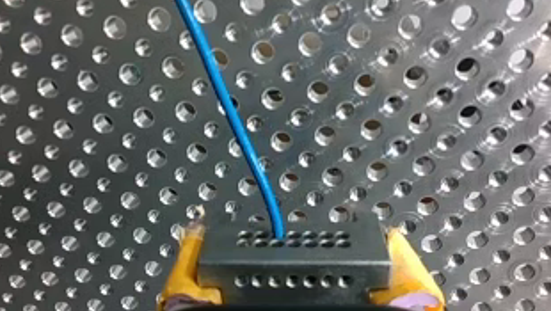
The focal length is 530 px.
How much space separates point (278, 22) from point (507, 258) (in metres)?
0.151

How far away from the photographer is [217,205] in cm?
25.7

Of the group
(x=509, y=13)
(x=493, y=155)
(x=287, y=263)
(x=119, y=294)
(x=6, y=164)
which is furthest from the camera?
(x=119, y=294)

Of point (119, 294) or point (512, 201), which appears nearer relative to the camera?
point (512, 201)

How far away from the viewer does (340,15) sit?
0.703ft

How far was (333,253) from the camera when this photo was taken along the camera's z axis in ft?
0.365

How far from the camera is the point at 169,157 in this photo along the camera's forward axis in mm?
250

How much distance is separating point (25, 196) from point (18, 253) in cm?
3.6

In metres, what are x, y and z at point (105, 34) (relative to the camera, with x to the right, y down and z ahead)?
(-0.072, -0.051, 0.231)

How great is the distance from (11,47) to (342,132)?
0.150 m

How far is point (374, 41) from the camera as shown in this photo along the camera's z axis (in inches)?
8.51

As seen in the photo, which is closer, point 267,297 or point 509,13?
point 267,297

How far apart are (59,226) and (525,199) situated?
225 mm

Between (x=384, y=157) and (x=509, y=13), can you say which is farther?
(x=384, y=157)

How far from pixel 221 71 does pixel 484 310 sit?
0.563 ft

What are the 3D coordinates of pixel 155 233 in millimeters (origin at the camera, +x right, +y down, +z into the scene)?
(-60, 39, 268)

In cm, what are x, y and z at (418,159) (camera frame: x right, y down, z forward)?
(6.3, 0.2, 23.4)

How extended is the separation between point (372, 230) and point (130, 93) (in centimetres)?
15.6

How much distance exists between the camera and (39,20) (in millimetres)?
234

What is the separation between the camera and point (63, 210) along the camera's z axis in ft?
0.896

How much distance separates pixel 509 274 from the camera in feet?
0.818

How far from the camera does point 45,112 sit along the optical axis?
25.0 centimetres

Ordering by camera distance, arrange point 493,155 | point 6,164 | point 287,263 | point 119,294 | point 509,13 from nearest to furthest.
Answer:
point 287,263
point 509,13
point 493,155
point 6,164
point 119,294
